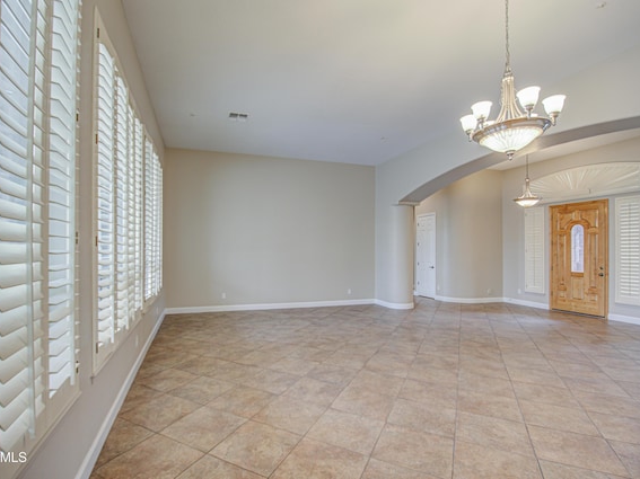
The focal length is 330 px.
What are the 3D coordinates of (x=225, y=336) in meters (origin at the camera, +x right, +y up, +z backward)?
(-1.47, -1.49, -5.08)

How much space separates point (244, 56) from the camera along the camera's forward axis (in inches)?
137

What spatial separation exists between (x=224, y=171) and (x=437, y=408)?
5861 mm

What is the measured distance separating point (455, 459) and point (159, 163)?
5.54 meters

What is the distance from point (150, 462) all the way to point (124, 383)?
1.08 meters

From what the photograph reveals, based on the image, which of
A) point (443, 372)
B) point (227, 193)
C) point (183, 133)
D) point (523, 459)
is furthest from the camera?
point (227, 193)

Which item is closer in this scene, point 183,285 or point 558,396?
point 558,396

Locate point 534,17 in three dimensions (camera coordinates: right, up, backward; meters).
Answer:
(1.83, 1.91, -2.93)

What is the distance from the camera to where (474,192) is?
28.3 feet

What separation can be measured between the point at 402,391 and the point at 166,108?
15.6ft

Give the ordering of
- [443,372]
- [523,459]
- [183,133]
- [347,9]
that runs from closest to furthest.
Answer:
[523,459]
[347,9]
[443,372]
[183,133]

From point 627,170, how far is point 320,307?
21.2 ft

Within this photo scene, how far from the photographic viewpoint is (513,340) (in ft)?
16.8

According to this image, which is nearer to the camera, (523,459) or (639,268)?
(523,459)

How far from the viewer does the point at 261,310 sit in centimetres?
713

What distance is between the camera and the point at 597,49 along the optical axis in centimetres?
343

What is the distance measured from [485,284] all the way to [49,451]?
903 centimetres

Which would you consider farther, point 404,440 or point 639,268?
point 639,268

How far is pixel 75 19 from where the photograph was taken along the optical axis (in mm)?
1570

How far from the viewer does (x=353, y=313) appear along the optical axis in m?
6.97

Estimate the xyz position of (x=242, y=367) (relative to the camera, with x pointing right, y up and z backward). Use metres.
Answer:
(-0.90, -1.47, -3.78)

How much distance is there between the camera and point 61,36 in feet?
4.65

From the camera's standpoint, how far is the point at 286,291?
7445 millimetres
